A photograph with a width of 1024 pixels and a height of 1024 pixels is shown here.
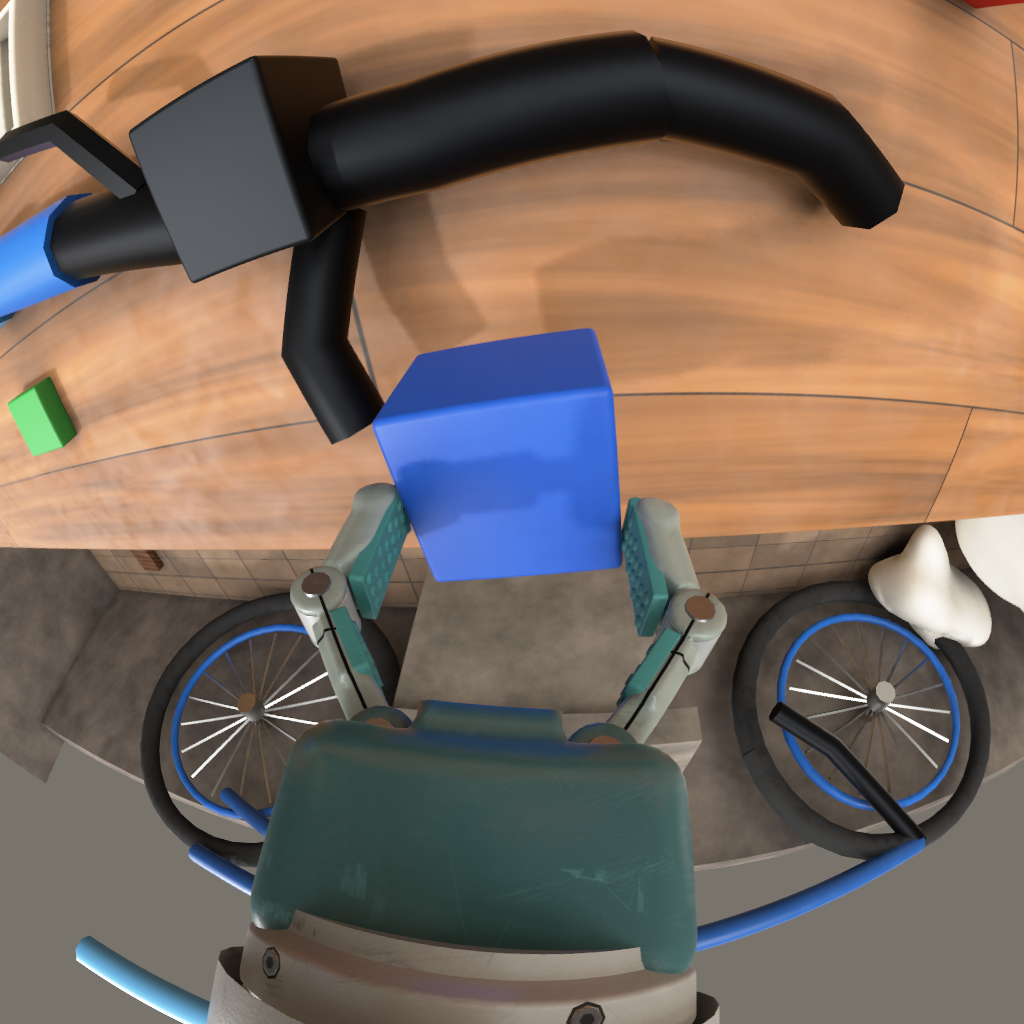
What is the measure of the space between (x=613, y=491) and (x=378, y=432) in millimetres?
57

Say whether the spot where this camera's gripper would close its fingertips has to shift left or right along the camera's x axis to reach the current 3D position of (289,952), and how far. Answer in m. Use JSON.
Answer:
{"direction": "left", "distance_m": 0.023}

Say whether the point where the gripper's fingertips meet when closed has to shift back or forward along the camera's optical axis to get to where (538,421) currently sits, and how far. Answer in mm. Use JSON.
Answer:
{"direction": "back", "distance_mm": 22}

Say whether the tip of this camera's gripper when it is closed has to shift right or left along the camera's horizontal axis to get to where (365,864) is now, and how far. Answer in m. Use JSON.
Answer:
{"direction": "left", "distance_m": 0.018}

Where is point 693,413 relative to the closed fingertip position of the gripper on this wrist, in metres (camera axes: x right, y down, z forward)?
(0.083, -0.048, 0.079)

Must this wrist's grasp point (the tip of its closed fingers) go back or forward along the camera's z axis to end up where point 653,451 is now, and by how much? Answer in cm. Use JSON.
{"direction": "forward", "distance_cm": 9.5}

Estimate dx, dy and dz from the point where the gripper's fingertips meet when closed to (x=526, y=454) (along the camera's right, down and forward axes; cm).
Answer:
(0.3, -1.6, -1.6)

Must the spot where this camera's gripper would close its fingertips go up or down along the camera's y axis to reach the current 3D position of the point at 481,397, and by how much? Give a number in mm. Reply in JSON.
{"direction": "up", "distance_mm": 28}

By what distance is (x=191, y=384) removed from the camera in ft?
0.668

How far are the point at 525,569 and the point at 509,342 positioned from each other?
64mm

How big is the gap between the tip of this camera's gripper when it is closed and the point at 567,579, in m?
1.104

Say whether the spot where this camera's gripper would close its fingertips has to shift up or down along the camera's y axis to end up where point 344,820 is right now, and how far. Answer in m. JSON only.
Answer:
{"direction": "down", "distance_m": 0.035}

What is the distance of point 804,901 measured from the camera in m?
0.568

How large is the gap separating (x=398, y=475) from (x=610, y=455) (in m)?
0.051

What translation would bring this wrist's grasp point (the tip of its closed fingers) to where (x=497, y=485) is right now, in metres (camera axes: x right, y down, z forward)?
(-0.004, -0.009, -0.010)

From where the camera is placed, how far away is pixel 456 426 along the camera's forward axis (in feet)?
0.330

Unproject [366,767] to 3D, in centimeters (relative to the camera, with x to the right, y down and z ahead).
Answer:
(-1.9, 3.3, 5.1)

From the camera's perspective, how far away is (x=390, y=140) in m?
0.096

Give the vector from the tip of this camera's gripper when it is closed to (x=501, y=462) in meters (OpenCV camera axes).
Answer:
(-0.003, -0.014, -0.014)

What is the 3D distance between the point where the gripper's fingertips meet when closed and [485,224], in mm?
119
